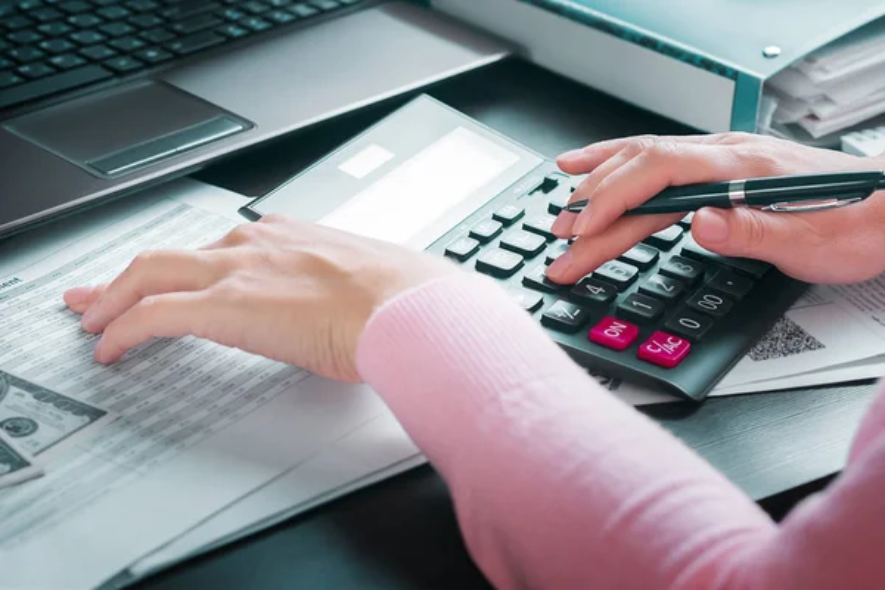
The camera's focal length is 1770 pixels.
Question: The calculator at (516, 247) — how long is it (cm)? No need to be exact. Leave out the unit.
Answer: 19

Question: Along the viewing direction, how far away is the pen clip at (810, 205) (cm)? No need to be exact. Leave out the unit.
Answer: 70

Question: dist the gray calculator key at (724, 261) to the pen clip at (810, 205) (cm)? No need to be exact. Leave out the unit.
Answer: 4

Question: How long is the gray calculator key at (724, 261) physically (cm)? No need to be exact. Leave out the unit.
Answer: 3

